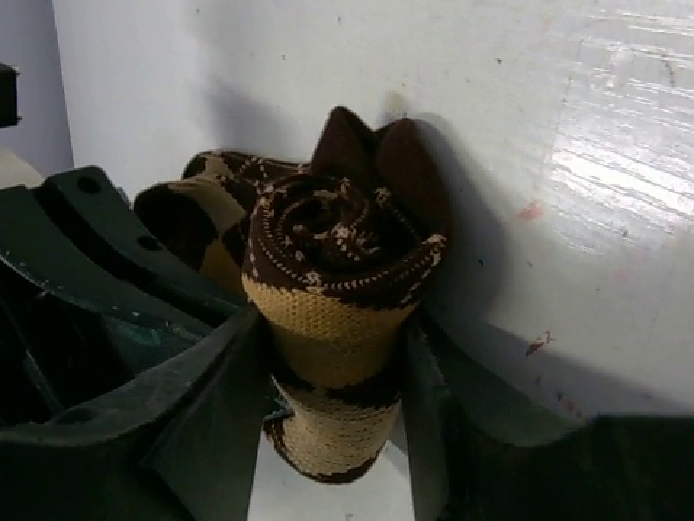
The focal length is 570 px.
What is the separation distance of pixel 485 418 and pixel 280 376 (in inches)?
2.84

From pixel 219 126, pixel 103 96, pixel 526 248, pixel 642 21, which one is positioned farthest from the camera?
pixel 103 96

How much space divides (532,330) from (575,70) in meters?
0.051

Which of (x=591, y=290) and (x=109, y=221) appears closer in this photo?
(x=591, y=290)

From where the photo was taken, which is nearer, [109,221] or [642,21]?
[642,21]

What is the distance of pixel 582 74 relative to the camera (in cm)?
9.5

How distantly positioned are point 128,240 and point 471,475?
0.164m

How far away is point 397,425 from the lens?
168mm

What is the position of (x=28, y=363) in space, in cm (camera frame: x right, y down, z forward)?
(-10.1, 3.3, 18.2)

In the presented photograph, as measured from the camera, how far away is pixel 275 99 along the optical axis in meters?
0.193

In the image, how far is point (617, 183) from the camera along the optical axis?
0.094 metres

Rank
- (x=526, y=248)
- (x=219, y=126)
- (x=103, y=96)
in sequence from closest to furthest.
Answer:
1. (x=526, y=248)
2. (x=219, y=126)
3. (x=103, y=96)

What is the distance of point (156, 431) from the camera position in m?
0.071

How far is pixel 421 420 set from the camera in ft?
0.330

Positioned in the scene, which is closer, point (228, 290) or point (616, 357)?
point (616, 357)

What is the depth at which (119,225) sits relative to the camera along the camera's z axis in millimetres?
198

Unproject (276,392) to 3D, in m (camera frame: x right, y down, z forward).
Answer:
(-0.018, 0.034, 0.151)

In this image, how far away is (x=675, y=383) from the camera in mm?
93

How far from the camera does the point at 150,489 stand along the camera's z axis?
66 millimetres

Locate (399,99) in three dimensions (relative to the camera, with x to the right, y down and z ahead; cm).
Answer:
(1.3, -3.9, 13.8)

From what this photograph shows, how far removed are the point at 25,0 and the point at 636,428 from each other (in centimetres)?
69.4

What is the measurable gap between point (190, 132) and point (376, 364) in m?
0.190
